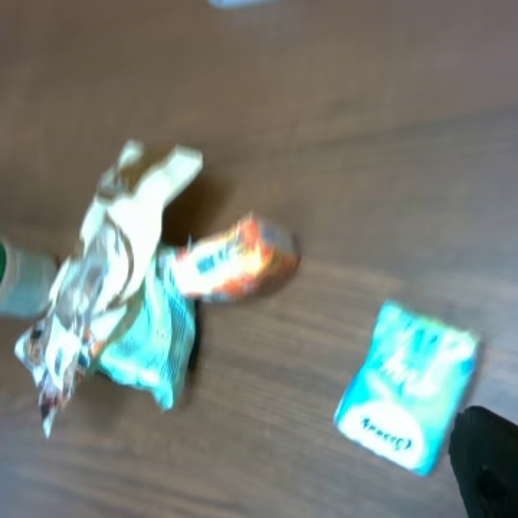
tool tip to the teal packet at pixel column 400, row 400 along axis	4.5 inches
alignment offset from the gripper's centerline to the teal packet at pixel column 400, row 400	right 3.4 inches and down 3.7 inches
